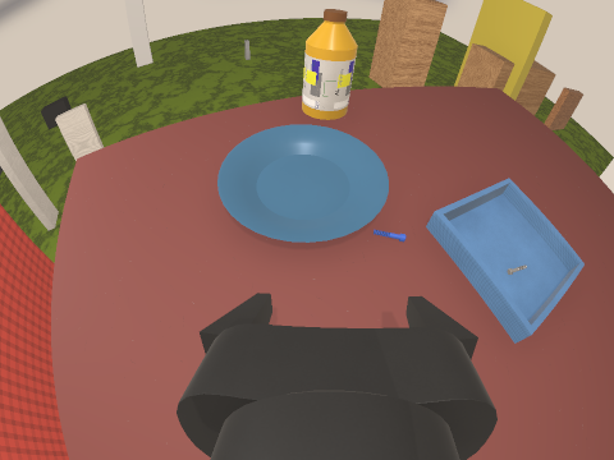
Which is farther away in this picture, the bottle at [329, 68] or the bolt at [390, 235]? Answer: bottle
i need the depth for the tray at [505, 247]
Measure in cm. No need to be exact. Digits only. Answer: 26
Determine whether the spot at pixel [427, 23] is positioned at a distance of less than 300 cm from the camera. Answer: Yep.
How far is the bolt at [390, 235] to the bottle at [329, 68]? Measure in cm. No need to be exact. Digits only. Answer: 23
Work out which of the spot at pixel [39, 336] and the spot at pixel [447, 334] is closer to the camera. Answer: spot at pixel [447, 334]
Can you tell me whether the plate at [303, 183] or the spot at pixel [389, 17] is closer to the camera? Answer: plate at [303, 183]
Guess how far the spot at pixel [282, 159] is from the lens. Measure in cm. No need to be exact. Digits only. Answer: 33
